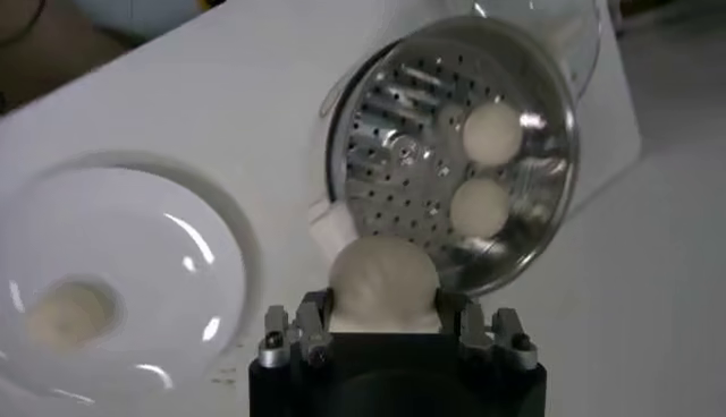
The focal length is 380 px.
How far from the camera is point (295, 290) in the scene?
22.67 inches

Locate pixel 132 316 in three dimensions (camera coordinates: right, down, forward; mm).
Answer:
(-316, 140, 502)

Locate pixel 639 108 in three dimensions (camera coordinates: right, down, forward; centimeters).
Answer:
(69.8, -26.9, 95.6)

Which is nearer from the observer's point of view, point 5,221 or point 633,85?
point 5,221

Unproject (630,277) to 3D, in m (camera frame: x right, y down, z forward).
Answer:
(0.391, 0.095, 0.554)

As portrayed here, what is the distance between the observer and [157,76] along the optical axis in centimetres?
46.8

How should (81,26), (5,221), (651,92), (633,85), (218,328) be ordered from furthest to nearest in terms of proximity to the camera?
(633,85)
(651,92)
(81,26)
(218,328)
(5,221)

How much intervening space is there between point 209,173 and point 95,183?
12.8 cm

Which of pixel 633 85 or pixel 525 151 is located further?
pixel 633 85

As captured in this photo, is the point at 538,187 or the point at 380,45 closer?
the point at 538,187

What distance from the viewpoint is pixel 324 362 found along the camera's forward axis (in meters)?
0.15

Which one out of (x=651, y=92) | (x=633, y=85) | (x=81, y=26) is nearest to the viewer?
(x=81, y=26)

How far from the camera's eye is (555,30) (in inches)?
23.58

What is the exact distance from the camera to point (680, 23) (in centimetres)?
128.7

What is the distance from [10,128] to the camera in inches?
16.83

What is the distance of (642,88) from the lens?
1.04 meters

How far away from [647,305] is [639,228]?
0.17m

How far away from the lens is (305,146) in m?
0.55

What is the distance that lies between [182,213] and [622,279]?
0.64 meters

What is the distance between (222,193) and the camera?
1.699 feet

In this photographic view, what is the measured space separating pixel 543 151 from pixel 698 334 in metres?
0.28

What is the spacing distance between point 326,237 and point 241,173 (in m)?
0.21

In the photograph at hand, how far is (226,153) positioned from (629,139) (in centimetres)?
78.0
